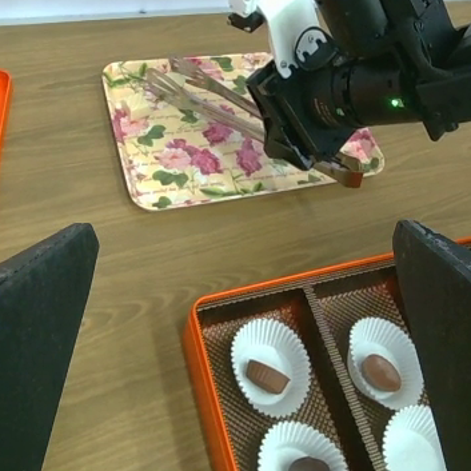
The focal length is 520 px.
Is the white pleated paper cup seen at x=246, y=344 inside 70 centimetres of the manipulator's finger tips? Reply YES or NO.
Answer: YES
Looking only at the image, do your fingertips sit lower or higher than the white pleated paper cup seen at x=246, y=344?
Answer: higher
